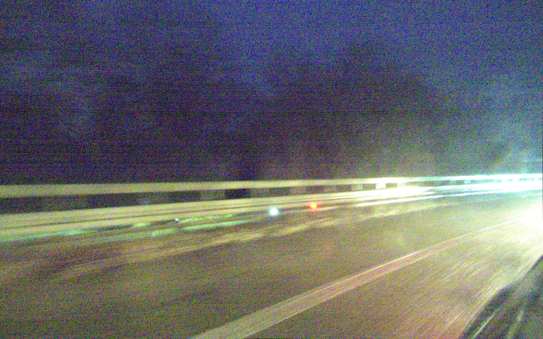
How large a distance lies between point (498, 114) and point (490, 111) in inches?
53.9

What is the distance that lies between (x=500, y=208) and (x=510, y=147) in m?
49.7

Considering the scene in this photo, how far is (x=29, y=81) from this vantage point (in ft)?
33.0

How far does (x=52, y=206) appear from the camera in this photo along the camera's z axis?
425 cm

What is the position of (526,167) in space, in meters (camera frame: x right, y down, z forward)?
(15.69, 0.06, 17.01)

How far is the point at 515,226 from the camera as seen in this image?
7067 mm

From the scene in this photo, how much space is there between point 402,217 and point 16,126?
19.4 meters

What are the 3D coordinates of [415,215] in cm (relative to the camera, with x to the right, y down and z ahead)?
(445, 144, 848)

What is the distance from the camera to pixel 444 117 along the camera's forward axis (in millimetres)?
38815

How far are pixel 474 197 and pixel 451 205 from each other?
2873 millimetres

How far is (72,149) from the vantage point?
50.7 feet

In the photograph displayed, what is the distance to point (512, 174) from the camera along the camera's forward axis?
1567 cm

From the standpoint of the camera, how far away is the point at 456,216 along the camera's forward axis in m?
8.43

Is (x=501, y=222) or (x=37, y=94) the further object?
(x=37, y=94)

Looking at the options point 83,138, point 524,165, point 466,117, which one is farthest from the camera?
point 466,117

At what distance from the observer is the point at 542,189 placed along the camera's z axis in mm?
16440

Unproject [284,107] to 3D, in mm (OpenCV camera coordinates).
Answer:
(894, -2936, 14602)

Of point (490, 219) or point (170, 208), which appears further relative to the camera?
point (490, 219)

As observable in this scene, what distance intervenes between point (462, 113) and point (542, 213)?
42.8 metres

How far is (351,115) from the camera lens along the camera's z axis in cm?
1759

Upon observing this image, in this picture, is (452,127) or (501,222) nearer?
(501,222)

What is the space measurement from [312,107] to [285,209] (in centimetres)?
854

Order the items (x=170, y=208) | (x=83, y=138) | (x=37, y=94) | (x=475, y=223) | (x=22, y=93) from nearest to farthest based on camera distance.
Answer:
(x=170, y=208), (x=475, y=223), (x=37, y=94), (x=22, y=93), (x=83, y=138)
